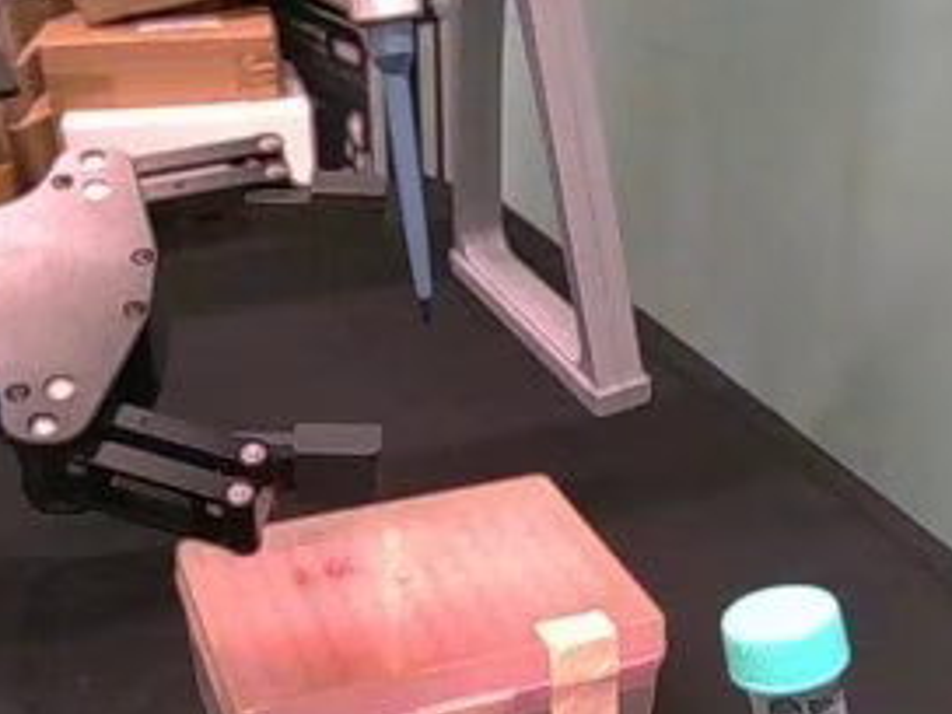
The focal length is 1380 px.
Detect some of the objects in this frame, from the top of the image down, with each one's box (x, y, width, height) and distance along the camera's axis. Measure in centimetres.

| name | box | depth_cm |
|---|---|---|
| cardboard box | [21, 7, 259, 105] | 168.0 |
| cardboard box | [7, 94, 53, 92] | 175.2 |

